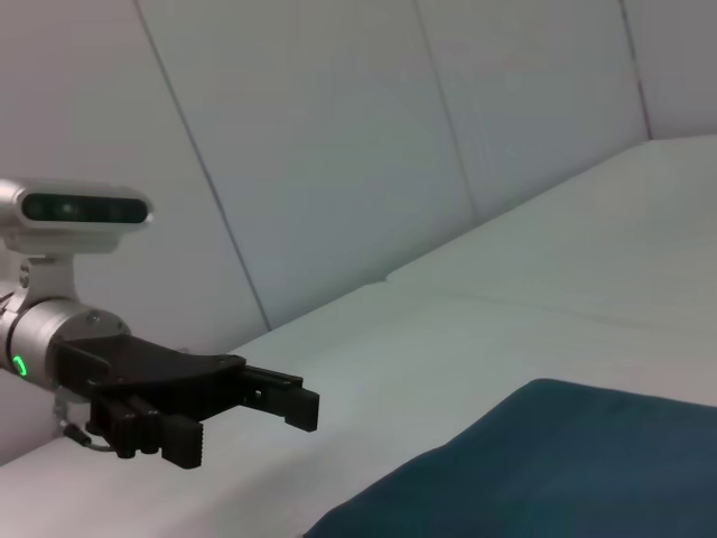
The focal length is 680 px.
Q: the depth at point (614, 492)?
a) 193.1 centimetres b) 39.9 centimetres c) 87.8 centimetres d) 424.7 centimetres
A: b)
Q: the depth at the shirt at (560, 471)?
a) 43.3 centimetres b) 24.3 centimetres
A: a)
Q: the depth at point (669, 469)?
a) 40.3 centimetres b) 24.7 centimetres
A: a)
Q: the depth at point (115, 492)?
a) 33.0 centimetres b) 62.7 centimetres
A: b)
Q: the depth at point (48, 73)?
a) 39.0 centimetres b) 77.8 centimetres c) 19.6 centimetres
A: b)
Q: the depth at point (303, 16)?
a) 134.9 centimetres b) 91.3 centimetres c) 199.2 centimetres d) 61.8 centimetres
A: b)
